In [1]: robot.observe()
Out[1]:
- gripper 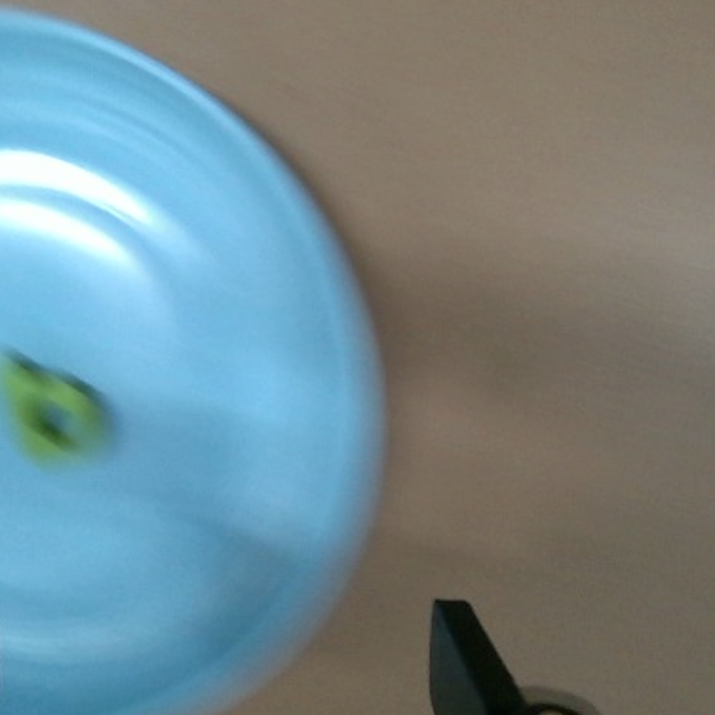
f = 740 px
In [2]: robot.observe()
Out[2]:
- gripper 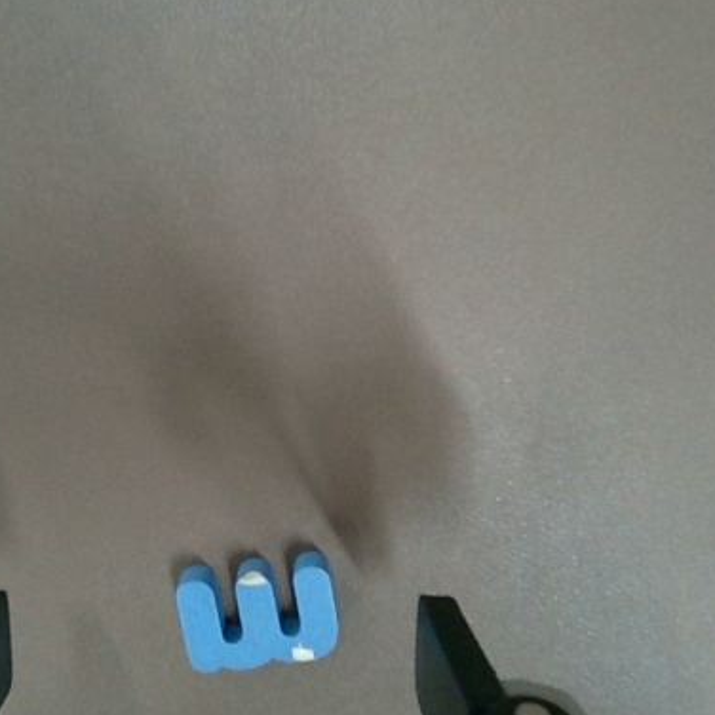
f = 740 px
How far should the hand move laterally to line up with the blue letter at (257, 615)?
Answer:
10 mm right
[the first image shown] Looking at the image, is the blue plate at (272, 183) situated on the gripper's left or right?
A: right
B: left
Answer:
A: right
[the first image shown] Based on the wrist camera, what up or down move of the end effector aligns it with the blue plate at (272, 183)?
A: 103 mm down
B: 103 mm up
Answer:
B: 103 mm up
